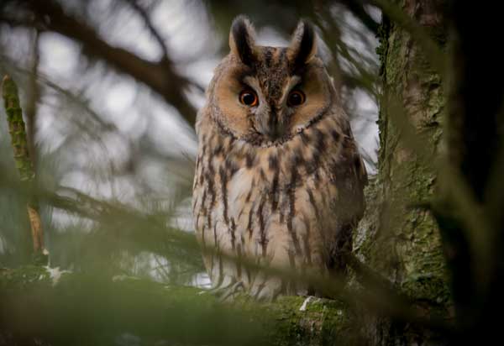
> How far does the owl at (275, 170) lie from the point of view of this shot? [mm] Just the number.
886
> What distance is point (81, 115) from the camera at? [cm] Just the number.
97.6
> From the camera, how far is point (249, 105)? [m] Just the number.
0.927
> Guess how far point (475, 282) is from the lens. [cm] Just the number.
47.5
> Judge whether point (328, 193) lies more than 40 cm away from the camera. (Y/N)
Y.
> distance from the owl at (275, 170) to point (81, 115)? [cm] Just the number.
23.3
